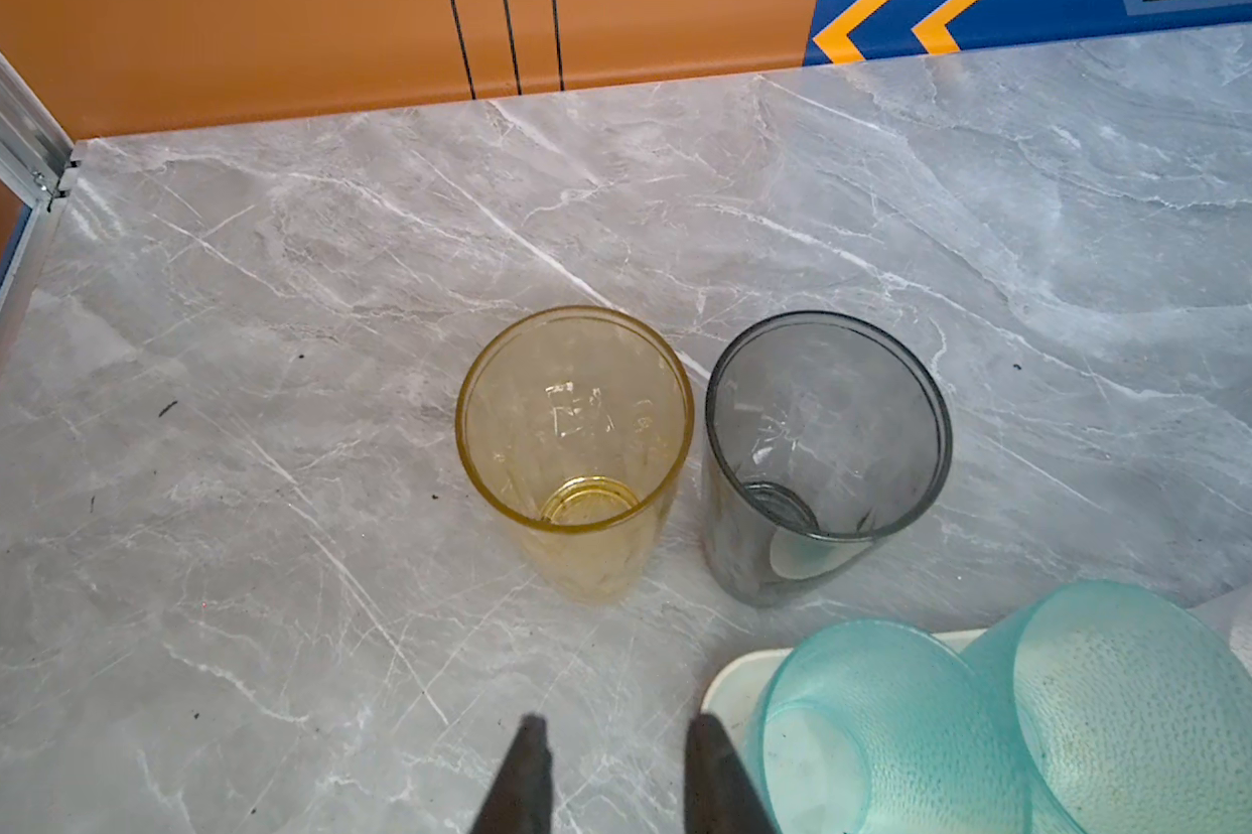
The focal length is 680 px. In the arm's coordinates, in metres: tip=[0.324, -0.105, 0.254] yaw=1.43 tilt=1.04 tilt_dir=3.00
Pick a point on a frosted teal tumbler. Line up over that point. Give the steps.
Frosted teal tumbler: pixel (881, 750)
Where the gripper would land: (614, 814)
Offset right in the image ≈ 0.080 m
Offset up in the image ≈ 0.011 m
Image right, in the arm's axes = (cos(yaw), sin(yaw)) = (cos(1.43), sin(1.43)) = (0.140, 0.990)
Image up, in the arm's axes = (-sin(yaw), cos(yaw)) = (-0.990, 0.140)
Move = offset right * image right + offset up * image up = 0.080 * (0.140, 0.990) + 0.011 * (-0.990, 0.140) = (0.000, 0.081) m
Goal = tip + move = (0.324, -0.105) + (0.000, 0.081) = (0.324, -0.024) m
Length of the move = sqrt(0.000^2 + 0.081^2) = 0.081 m
Lined up before the move (within 0.02 m)? 0.081 >= 0.02, so no
